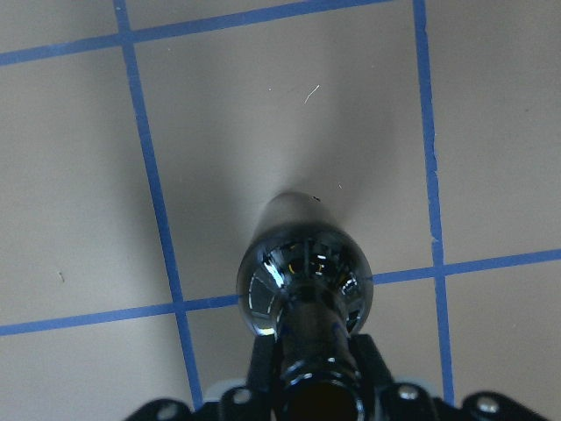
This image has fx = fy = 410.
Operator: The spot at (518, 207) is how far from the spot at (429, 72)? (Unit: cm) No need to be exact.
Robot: Roughly 14 centimeters
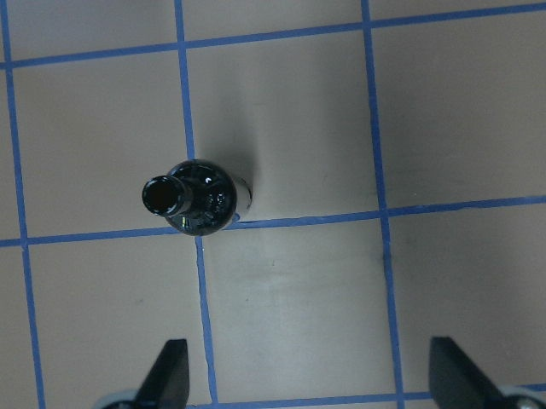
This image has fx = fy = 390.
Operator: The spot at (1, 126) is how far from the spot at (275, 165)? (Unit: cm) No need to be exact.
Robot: Roughly 37 centimeters
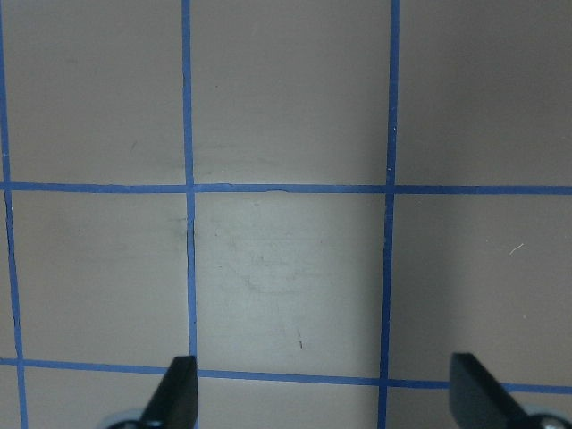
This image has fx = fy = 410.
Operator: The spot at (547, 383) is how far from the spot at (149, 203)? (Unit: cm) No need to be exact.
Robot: Roughly 53 centimeters
